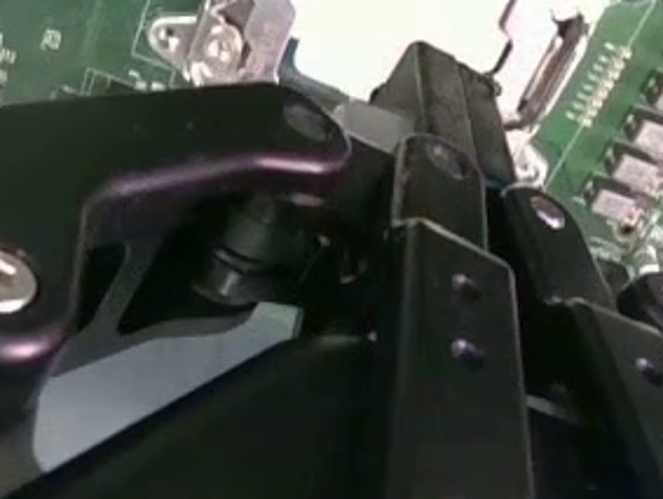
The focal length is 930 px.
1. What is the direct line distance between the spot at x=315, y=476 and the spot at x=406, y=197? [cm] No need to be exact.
approx. 4 cm
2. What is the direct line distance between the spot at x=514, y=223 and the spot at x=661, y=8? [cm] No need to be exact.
approx. 12 cm
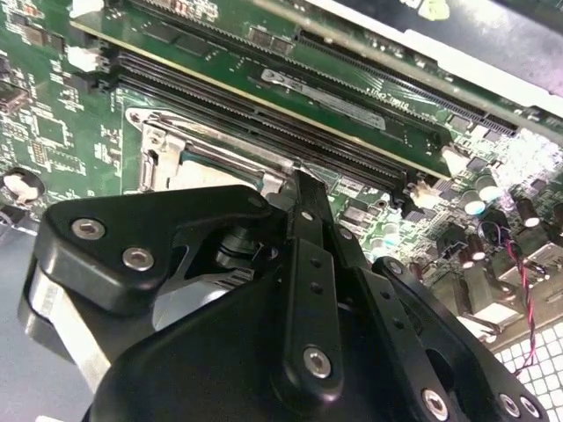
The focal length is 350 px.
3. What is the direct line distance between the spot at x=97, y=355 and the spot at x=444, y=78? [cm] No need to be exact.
approx. 8 cm
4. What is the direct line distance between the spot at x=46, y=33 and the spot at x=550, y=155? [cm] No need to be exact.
approx. 22 cm
